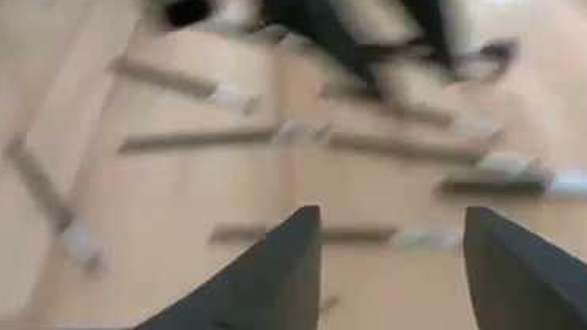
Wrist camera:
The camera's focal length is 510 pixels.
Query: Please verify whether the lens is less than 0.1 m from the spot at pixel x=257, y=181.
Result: Nope.
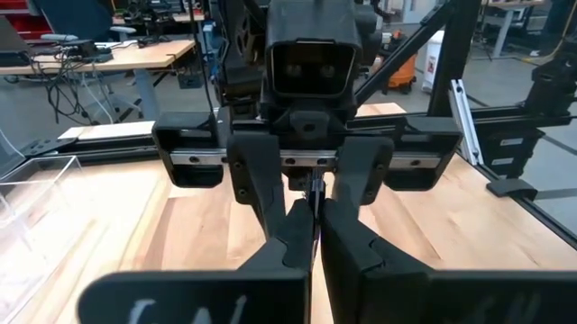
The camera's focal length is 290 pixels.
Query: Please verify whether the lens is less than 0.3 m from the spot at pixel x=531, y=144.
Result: Nope.
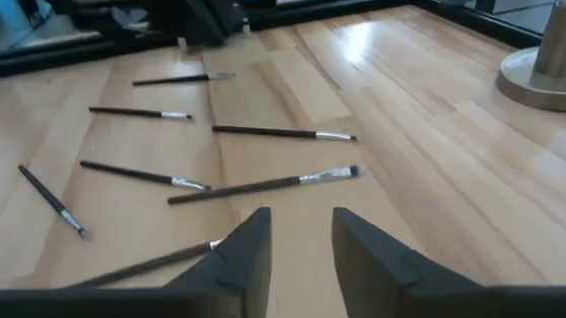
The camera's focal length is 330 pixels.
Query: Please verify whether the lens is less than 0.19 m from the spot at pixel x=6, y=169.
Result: Nope.
